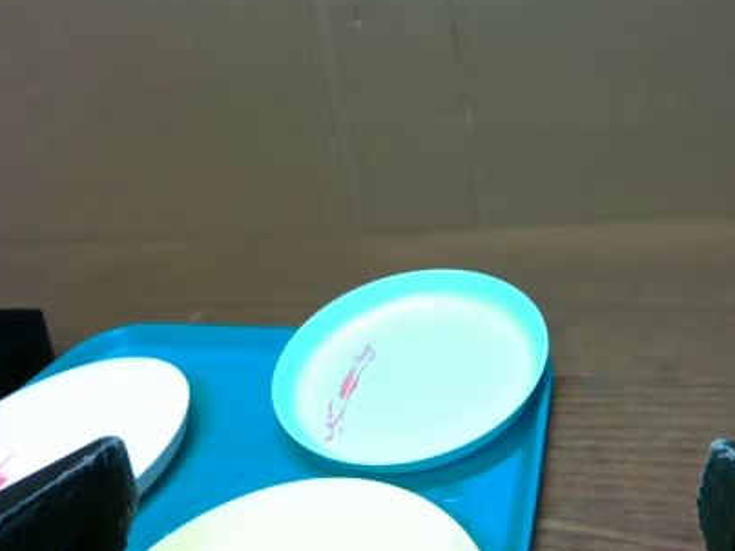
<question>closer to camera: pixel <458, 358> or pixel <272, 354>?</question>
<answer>pixel <458, 358></answer>
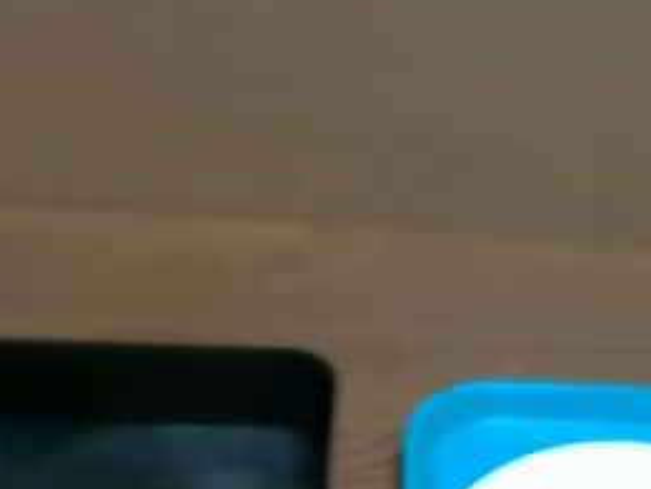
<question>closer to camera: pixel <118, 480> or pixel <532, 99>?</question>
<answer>pixel <118, 480></answer>
